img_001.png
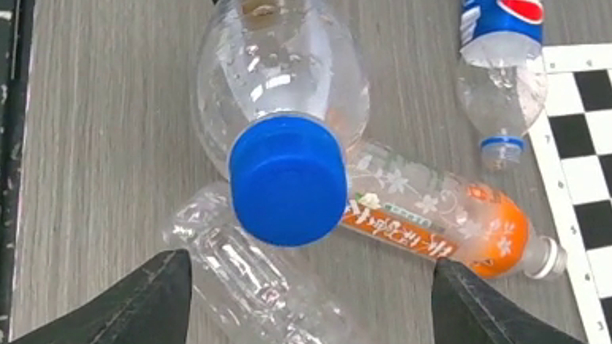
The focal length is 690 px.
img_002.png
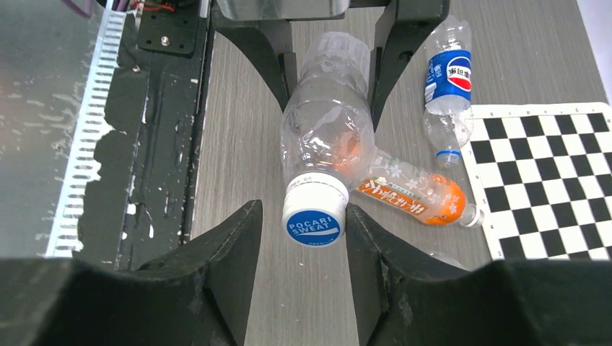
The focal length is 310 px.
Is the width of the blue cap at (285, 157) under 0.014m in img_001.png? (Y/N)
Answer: N.
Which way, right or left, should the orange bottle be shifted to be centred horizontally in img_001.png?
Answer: Left.
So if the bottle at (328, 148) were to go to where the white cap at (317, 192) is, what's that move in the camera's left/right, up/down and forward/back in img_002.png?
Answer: Left 0.006m, down 0.021m and back 0.027m.
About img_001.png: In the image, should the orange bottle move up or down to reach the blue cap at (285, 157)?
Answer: Up.
